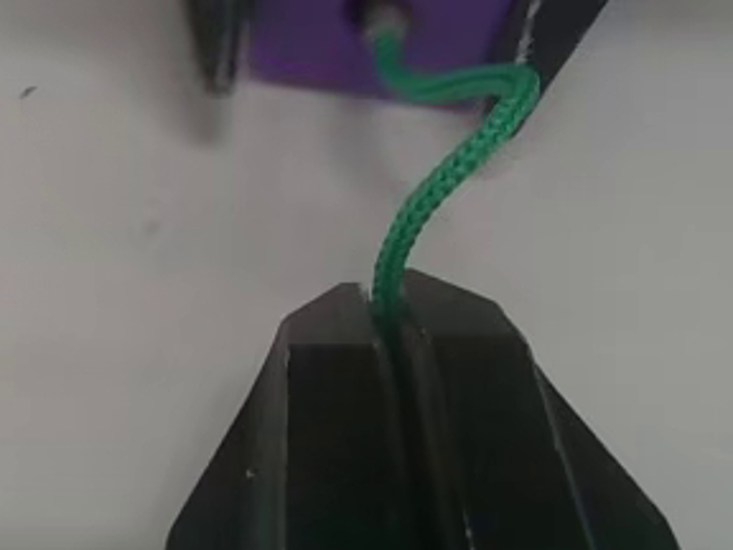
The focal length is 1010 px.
the depth at the surface at (143,92)? Answer in a sentence.
The camera is separated from the surface at (143,92) by 0.119 m.

Give me the range from the camera to the surface at (349,411). Answer in a sentence.
The camera sees the surface at (349,411) at a depth of 0.071 m.

Give me the range from the camera to the surface at (365,110). Answer in a sentence.
The surface at (365,110) appears at a camera distance of 0.120 m.

How far does the camera sit from the surface at (482,75)? Answer in a sentence.
The surface at (482,75) lies at roughly 0.109 m from the camera.

Tell me the depth offset from the surface at (558,500) to the surface at (309,154). Answer in a sentence.
Subtracting the depth of the surface at (558,500) from that of the surface at (309,154) gives 0.051 m.

In this picture, how far from the camera is the surface at (543,11)? Answer in a sentence.
From the lens, the surface at (543,11) is about 0.101 m away.

Using depth, how far is the surface at (543,11) from the surface at (365,110)? Answer in a sentence.
A string stretched from the surface at (543,11) to the surface at (365,110) would measure 0.027 m.

